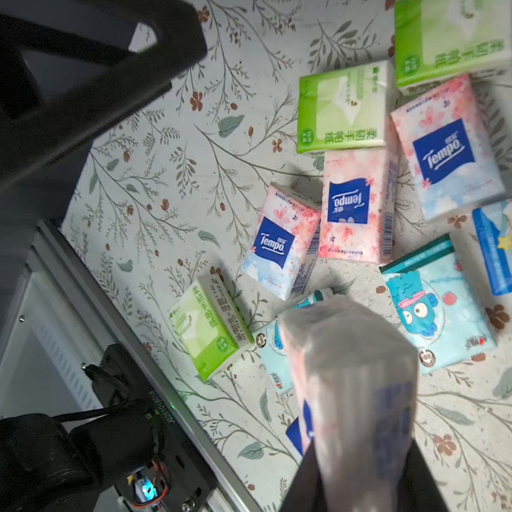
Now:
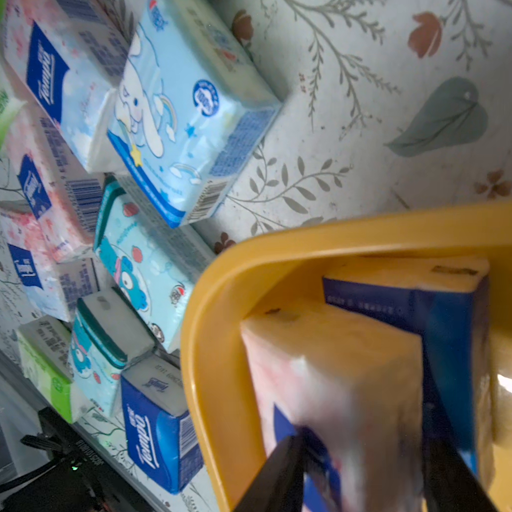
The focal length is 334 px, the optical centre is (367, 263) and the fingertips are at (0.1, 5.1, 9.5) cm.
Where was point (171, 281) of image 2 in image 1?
[475, 330]
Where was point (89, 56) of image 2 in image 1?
[494, 162]
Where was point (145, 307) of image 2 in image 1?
[429, 336]
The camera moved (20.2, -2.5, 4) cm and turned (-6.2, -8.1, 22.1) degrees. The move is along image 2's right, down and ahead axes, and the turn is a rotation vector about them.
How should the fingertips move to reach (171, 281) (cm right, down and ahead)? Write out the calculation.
In image 1: (475, 330)
Lens distortion: small
Corrected for the turn = (475, 330) rotated by (6.2, 8.1, -22.1) degrees = (539, 240)
Parallax in x = 539 − 171 = 368 px
Pixels from centre = 539 − 367 = 172 px
Depth = (focal length × move right − pixels from centre × move ahead) / parallax = (334 × 20.2 − 172 × 4) / 368 = (6746.8 − 688) / 368 = 6058.8 / 368 = 16.5 cm
Right of the camera = (x − centre x) × depth / focal length = (171 − 367) × 16.5 / 334 = -9.7 cm
Down from the camera = (y − centre y) × depth / focal length = (281 − 263) × 16.5 / 334 = 0.9 cm
From the fingertips = (right, down, depth) − fingertips = (-9.7, 0.9, 16.5) − (0.1, 5.1, 9.5) = (-9.8, -4.2, 7.0) cm
Between the fingers? no
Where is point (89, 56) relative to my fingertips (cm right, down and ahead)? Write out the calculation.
In image 1: (494, 162)
Lens distortion: small
Corrected for the turn = (494, 162) rotated by (6.2, 8.1, -22.1) degrees = (497, 59)
Parallax in x = 497 − 89 = 408 px
Pixels from centre = 497 − 367 = 130 px
Depth = (focal length × move right − pixels from centre × move ahead) / parallax = (334 × 20.2 − 130 × 4) / 408 = (6746.8 − 520) / 408 = 6226.8 / 408 = 15.3 cm
Right of the camera ≈ -12.7 cm
Down from the camera ≈ -8.9 cm
From the fingertips = (right, down, depth) − fingertips = (-12.7, -8.9, 15.3) − (0.1, 5.1, 9.5) = (-12.8, -14.0, 5.8) cm
Between the fingers? no
